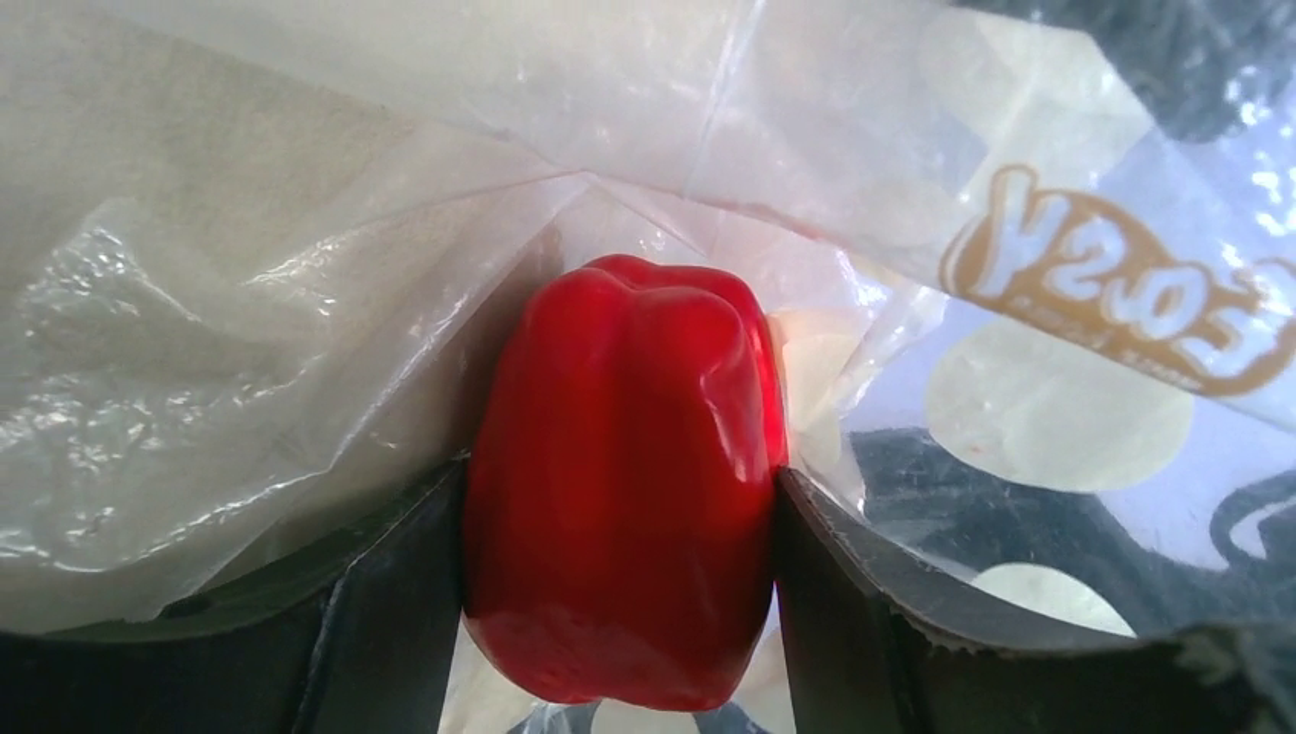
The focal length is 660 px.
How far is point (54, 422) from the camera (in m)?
0.075
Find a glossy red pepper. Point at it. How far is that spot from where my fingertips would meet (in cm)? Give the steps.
Where the fingertips would meet: at (623, 479), depth ≈ 14.8 cm
Glossy red pepper: at (631, 450), depth ≈ 11.6 cm
Ahead = object depth − fingertip depth = 11.6 − 14.8 = -3.2 cm
Right of the fingertips ≈ 0.3 cm
Down from the fingertips ≈ -1.0 cm
Straight-line distance = √(ahead² + right² + down²) = √((-3.2)² + 0.3² + (-1.0)²) = 3.4 cm
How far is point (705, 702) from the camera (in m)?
0.121
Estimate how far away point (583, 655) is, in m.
0.121
